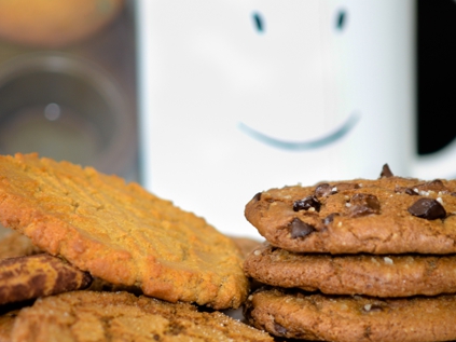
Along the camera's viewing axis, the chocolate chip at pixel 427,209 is 25 cm out.
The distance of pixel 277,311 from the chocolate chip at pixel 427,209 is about 5 cm.
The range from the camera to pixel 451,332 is 25 cm.
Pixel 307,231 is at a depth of 25 cm.
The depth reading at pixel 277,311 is 26 cm.
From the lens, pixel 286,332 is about 26 cm away.
